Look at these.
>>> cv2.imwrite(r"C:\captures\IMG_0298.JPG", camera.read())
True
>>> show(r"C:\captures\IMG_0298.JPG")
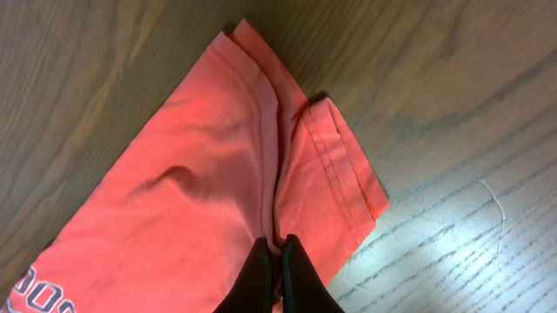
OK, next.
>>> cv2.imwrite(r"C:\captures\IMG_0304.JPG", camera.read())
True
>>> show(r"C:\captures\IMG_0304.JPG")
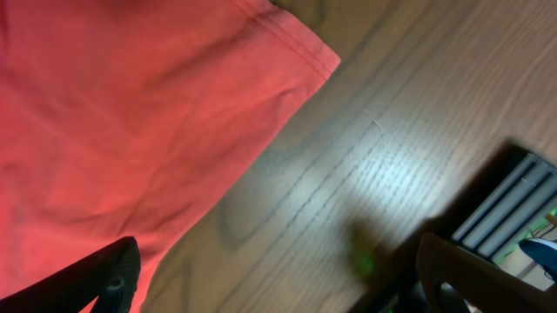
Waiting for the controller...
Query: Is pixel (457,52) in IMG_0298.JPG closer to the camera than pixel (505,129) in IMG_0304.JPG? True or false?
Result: True
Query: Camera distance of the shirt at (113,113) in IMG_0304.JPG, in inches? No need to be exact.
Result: About 9 in
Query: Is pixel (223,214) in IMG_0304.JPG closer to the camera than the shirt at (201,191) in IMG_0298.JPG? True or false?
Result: False
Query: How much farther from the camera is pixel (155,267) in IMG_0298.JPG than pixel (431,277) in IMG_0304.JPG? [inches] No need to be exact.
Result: 6 in
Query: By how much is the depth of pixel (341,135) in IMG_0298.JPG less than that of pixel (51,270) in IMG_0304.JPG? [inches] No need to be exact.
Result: 4 in
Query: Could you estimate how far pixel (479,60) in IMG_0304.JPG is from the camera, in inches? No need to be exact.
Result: About 9 in
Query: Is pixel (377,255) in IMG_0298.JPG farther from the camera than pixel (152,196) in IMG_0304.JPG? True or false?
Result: False
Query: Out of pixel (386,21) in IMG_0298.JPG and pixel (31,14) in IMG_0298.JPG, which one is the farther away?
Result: Pixel (31,14) in IMG_0298.JPG
